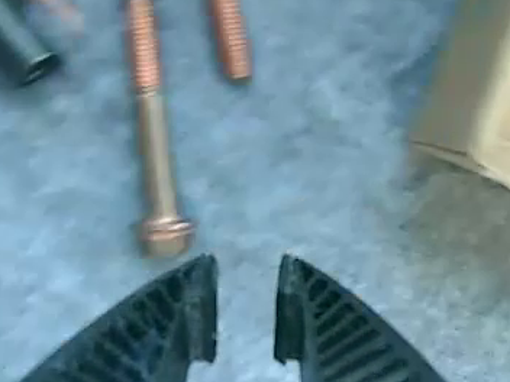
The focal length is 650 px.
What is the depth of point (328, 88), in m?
0.194
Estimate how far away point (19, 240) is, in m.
0.191
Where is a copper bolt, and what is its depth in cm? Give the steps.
Position in the image: (167, 233)
Edges: (151, 1), (168, 255)
Span in the image = sqrt((168 - 151)**2 + (255 - 1)**2) = 255 px
True span ~ 7.2 cm
Depth = focal length * true span / span in the image = 650 * 7.2 / 255 = 18.4 cm
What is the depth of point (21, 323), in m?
0.193
